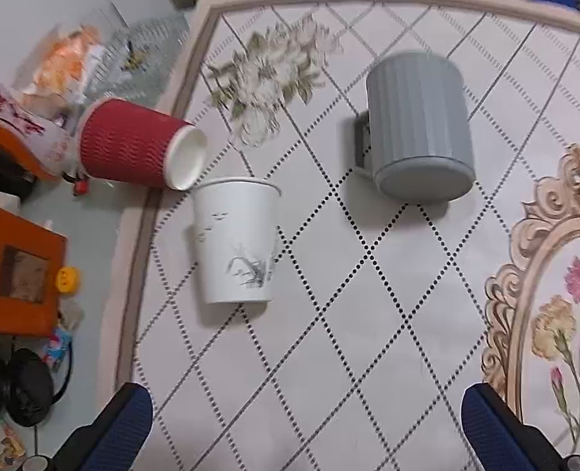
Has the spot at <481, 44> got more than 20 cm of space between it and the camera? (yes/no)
Yes.

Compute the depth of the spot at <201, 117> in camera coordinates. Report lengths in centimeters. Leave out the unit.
38.2

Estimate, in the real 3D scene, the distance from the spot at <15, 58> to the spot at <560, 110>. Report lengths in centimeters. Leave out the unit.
71.6

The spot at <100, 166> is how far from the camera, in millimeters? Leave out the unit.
320

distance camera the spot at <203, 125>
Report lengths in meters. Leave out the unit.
0.378

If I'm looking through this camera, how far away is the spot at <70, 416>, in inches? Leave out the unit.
12.5

